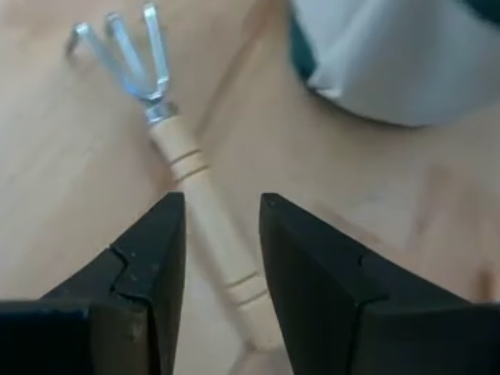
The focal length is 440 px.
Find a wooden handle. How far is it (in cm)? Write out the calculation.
Location: (242, 280)
Edge pixels: (162, 121), (275, 347)
Apparent span = sqrt((275 - 162)**2 + (347 - 121)**2) = 253 px
True span ~ 9.2 cm
Distance from the camera = focal length * true span / apparent span = 440 * 9.2 / 253 = 16.0 cm
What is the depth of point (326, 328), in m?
0.069
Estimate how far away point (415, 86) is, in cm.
16.6
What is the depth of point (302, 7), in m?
0.194
